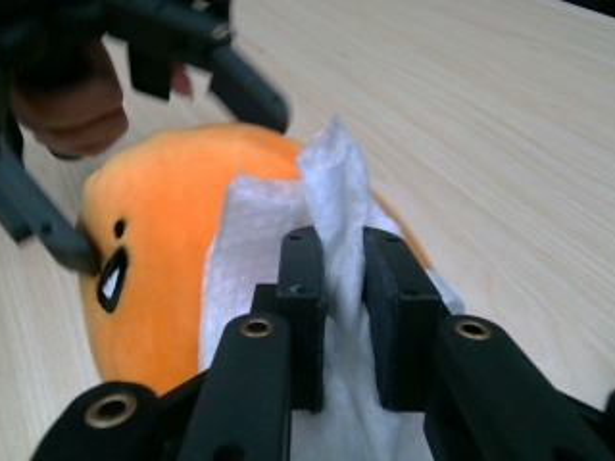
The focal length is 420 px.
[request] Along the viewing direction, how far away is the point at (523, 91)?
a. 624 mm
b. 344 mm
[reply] b
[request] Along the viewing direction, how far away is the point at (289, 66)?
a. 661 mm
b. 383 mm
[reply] b
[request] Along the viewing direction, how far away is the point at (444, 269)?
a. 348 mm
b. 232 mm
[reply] b
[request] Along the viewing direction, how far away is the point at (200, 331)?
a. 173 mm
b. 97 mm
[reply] b
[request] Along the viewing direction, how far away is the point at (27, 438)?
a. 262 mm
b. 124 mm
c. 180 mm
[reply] c
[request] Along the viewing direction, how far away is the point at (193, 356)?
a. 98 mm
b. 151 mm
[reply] a
